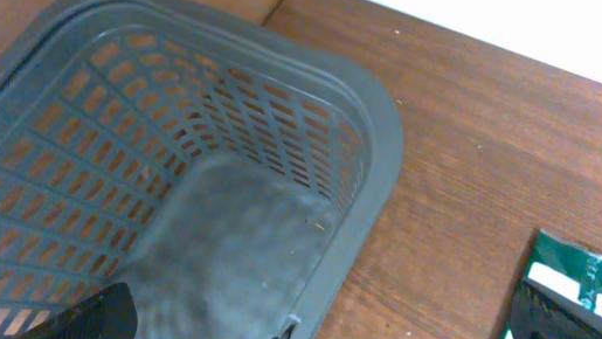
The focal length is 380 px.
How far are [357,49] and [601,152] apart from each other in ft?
1.219

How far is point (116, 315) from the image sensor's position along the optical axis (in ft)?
0.290

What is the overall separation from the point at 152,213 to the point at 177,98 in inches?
6.54

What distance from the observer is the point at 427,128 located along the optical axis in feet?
1.730

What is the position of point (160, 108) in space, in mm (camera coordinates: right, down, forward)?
(-154, -68, 430)

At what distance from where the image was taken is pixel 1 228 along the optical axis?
0.332 metres

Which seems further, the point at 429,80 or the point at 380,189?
the point at 429,80

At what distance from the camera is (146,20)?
31.0 centimetres

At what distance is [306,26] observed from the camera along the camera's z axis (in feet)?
2.066

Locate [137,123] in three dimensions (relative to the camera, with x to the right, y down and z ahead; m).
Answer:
(-0.175, -0.050, 0.418)

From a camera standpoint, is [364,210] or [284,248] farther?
[284,248]

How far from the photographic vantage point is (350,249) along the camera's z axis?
0.195 m

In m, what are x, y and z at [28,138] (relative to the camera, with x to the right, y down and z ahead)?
(-0.218, -0.025, 0.315)

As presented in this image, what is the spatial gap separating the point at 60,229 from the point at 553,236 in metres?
0.552

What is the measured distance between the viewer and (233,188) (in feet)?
1.686

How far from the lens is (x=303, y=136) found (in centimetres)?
33.5

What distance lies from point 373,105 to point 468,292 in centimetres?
32.4

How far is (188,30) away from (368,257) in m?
0.332

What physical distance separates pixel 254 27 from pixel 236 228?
0.946ft

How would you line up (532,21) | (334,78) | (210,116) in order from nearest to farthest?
(334,78) < (210,116) < (532,21)

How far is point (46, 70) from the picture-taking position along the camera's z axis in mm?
308

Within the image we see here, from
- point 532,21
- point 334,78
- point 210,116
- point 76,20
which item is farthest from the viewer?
point 532,21

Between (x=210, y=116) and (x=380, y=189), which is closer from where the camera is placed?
(x=380, y=189)
